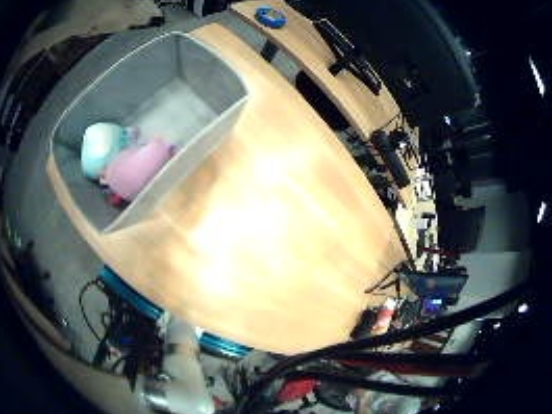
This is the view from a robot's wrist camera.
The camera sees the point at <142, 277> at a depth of 11.6 inches.
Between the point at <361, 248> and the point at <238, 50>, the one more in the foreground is the point at <238, 50>.
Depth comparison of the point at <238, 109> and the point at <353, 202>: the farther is the point at <353, 202>.
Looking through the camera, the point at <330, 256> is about 20.8 inches away.
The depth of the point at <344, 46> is 17.3 inches.
